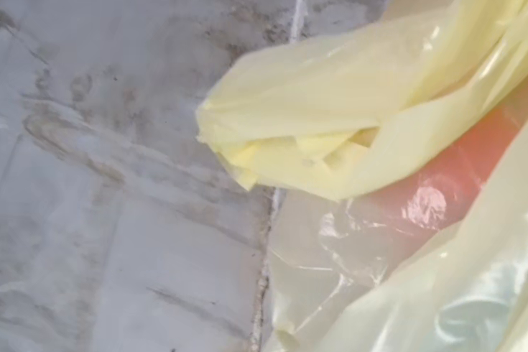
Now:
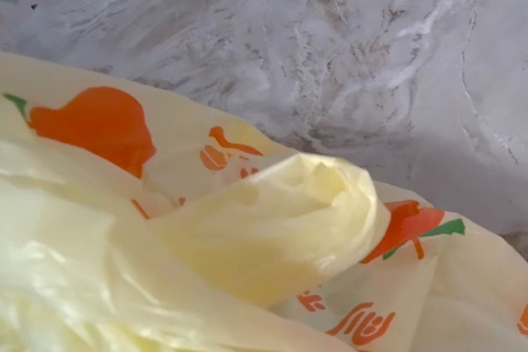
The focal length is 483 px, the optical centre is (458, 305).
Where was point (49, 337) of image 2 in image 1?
moved
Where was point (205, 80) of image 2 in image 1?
out of view
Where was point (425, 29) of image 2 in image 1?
out of view
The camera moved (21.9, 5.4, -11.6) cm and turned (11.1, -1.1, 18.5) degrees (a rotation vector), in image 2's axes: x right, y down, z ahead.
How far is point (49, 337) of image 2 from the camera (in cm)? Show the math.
In image 1: it moved, so can't triangulate
Estimated depth ~ 10.0 cm
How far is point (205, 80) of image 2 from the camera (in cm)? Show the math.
In image 1: out of view, so can't triangulate
Estimated depth ~ 38.6 cm
